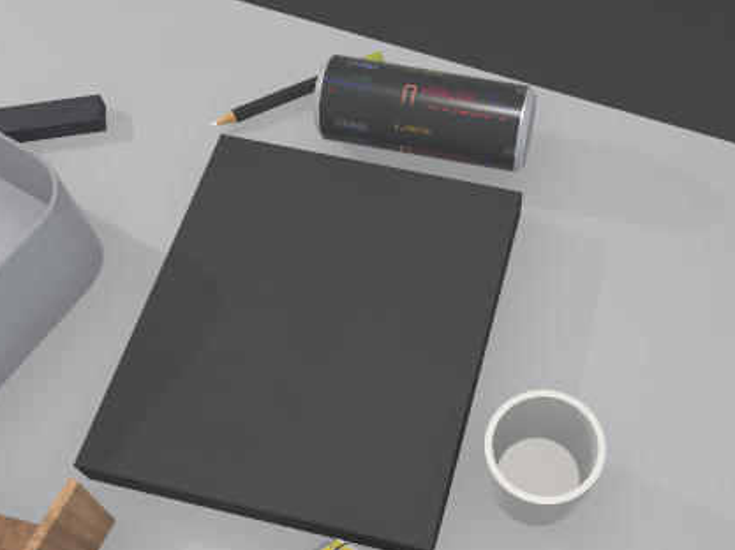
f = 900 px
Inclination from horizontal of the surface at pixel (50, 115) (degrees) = 1
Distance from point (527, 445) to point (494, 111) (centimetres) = 20.2
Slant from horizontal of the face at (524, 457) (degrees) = 0
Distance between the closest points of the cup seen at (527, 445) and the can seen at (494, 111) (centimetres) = 16.7
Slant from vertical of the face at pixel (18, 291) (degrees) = 0
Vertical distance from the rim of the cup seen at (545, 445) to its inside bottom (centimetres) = 5.0
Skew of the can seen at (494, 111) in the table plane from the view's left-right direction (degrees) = 15
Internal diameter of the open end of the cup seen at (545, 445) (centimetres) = 5.2
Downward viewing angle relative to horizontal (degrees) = 59
